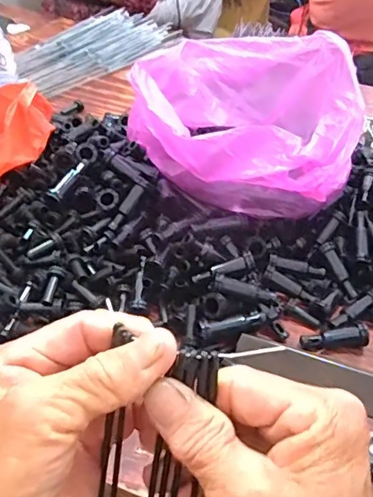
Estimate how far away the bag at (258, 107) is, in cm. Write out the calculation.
Opposite edges: (127, 121), (365, 121)
Real size ≈ 27.4 cm
Apparent size = 365 - 127 = 238 px
Focal length ≈ 510 px
Depth = focal length · real size / apparent size = 510 · 27.4 / 238 = 58.7 cm
